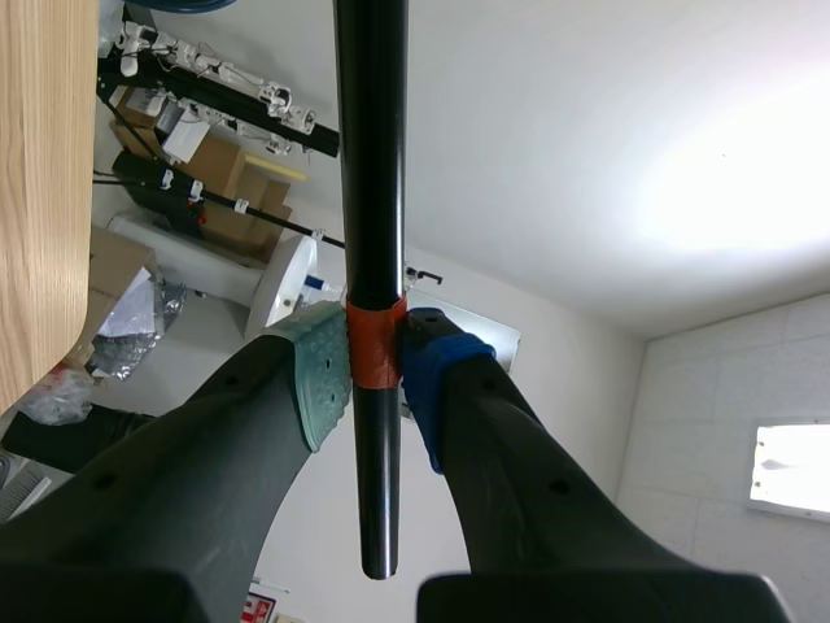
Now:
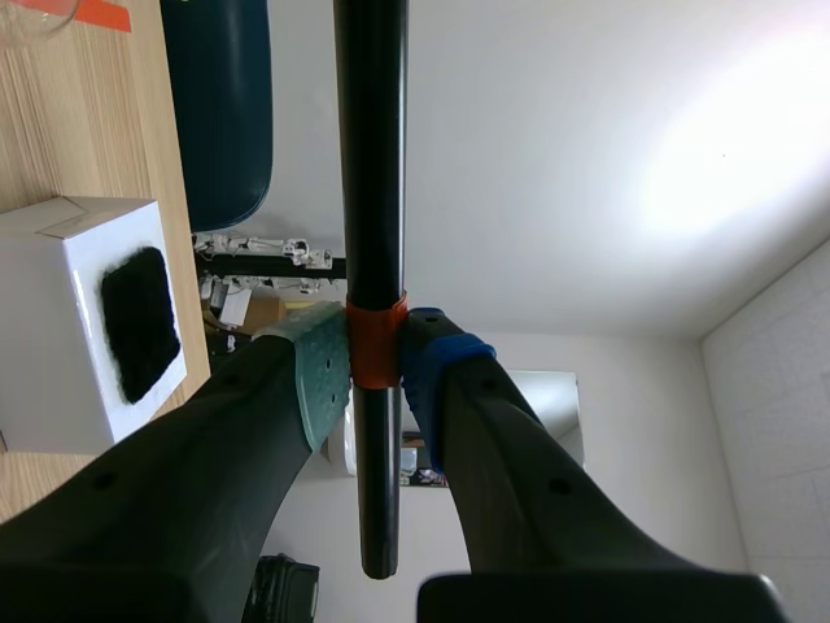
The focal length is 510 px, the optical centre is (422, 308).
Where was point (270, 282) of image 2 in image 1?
[234, 124]
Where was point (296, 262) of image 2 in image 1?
[271, 113]
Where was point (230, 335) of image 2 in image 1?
[168, 170]
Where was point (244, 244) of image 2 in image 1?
[215, 67]
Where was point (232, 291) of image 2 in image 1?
[187, 119]
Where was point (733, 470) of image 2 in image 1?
[628, 470]
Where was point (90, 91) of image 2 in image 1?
out of view
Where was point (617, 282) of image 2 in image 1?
[601, 260]
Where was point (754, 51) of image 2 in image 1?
out of view
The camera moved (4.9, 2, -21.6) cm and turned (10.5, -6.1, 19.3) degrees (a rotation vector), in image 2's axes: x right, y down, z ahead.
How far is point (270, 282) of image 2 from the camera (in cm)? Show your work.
In image 1: (234, 124)
Lens distortion: small
Corrected for the turn = (234, 124) rotated by (-10.5, 6.1, -19.3) degrees = (267, 285)
Disparity in x = 267 - 270 = -3 px, too small to triangulate
Depth ≈ 206.9 cm
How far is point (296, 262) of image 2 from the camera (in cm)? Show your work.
In image 1: (271, 113)
Lens distortion: small
Corrected for the turn = (271, 113) rotated by (-10.5, 6.1, -19.3) degrees = (296, 263)
Disparity in y = 263 - 262 = 1 px, too small to triangulate
Depth ≈ 189.9 cm
